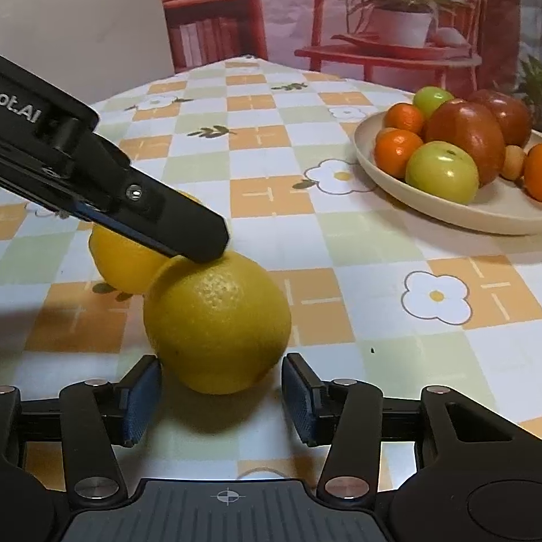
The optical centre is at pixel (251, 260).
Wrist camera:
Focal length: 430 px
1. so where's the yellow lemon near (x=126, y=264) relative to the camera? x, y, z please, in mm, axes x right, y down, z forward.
[-46, 1, 201]
